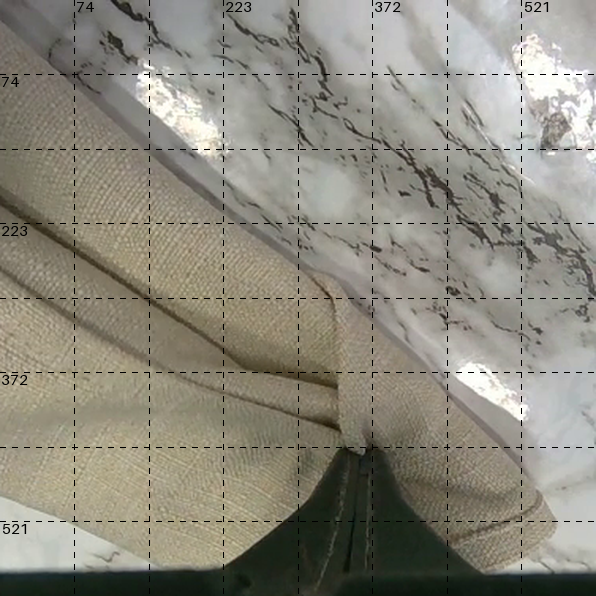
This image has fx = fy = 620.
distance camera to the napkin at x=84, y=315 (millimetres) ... 124
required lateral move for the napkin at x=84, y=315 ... left
